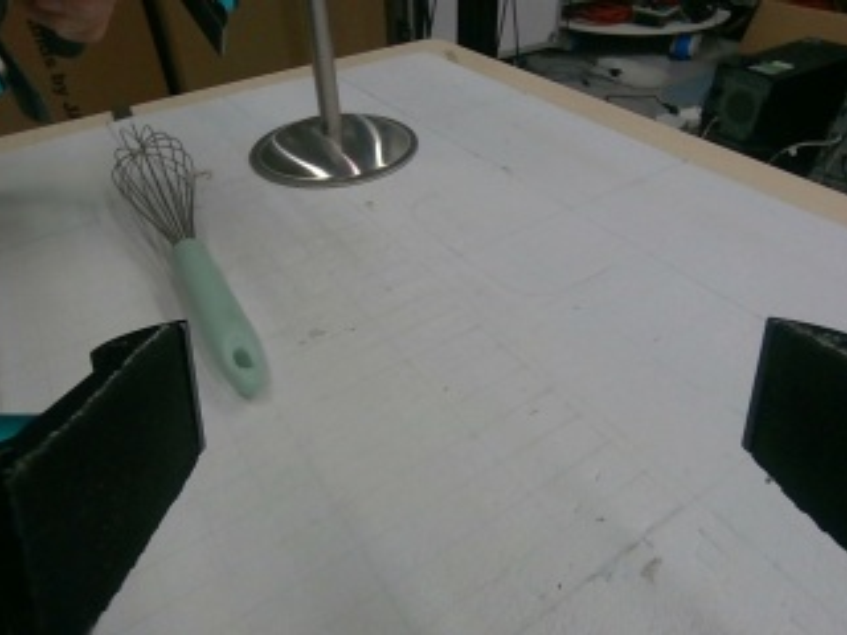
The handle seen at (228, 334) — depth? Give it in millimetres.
296 millimetres
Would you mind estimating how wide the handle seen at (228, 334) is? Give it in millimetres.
24 millimetres
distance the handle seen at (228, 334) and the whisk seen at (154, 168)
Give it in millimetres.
275 millimetres
